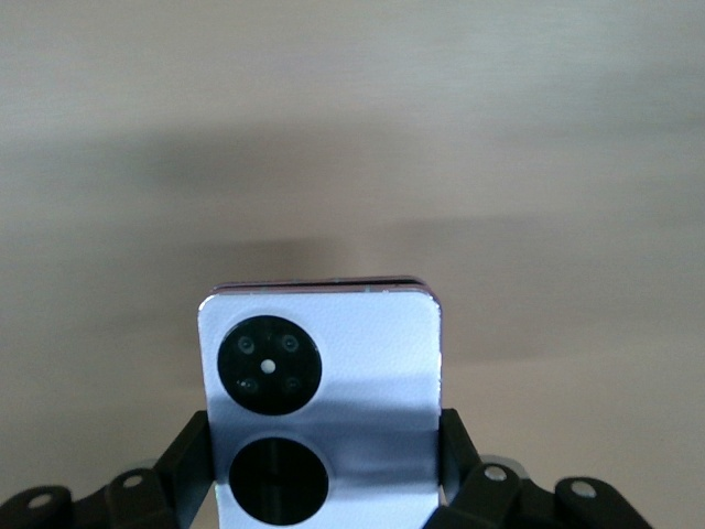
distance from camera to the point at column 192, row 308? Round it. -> About 10 in.
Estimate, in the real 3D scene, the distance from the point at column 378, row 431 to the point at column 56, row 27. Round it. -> I get 9 in.
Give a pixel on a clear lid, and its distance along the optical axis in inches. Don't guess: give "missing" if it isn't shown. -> missing
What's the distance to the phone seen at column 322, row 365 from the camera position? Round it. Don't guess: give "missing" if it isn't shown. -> The camera is 5 in from the phone seen at column 322, row 365.
